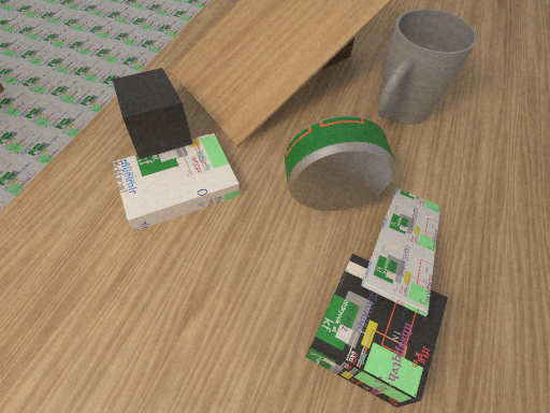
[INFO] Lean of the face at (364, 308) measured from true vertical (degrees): 90°
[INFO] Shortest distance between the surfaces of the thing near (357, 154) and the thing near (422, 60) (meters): 0.053m
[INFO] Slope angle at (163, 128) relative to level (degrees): 76°
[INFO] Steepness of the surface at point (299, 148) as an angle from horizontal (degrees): 55°
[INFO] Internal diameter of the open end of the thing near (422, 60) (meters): 0.068m
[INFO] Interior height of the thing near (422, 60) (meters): 0.084m
